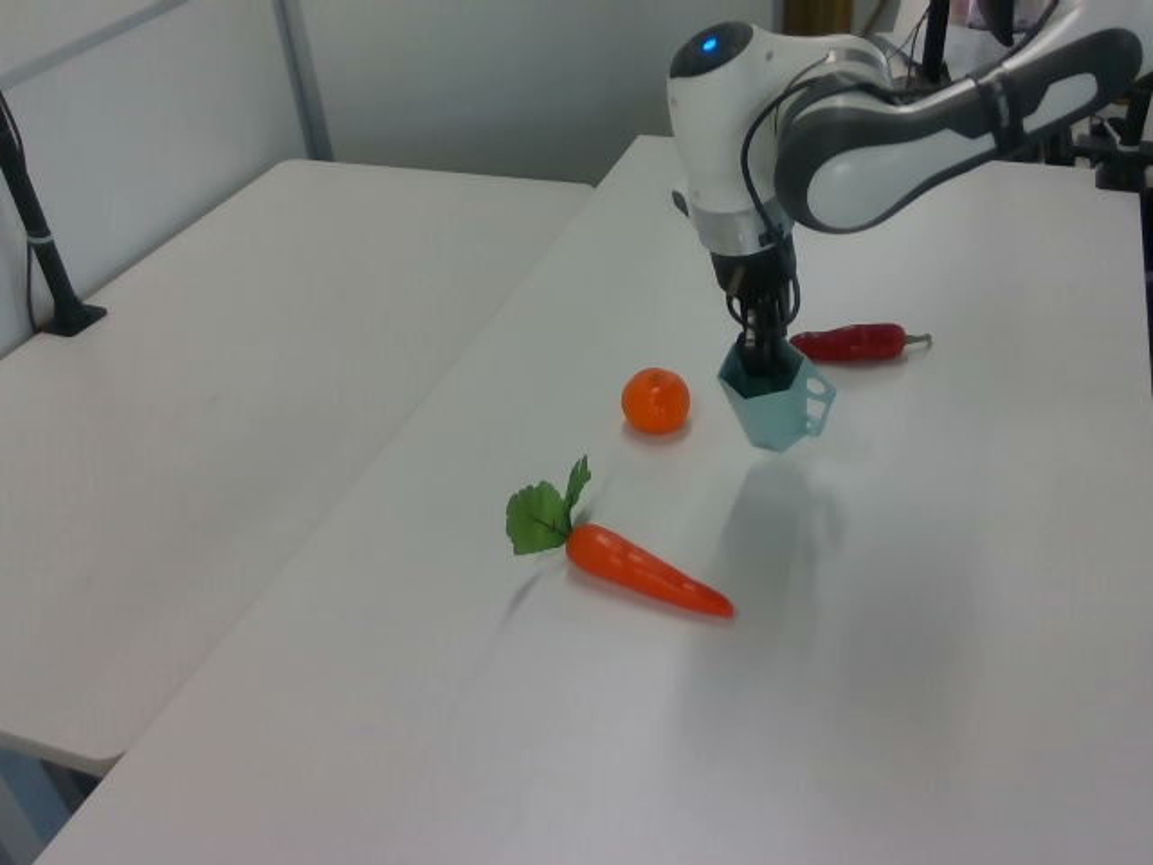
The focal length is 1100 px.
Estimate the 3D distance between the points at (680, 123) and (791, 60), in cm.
9.7
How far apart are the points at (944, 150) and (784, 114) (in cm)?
13.0
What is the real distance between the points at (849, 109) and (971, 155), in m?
0.094
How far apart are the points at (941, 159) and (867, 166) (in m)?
0.055
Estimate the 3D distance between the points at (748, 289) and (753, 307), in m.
0.021
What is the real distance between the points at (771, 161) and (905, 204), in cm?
13.0
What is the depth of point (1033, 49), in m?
0.766
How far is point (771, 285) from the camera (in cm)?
98.3
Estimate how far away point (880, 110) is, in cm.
79.4
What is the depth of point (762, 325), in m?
1.012
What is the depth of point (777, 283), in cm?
98.4
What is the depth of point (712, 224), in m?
0.938
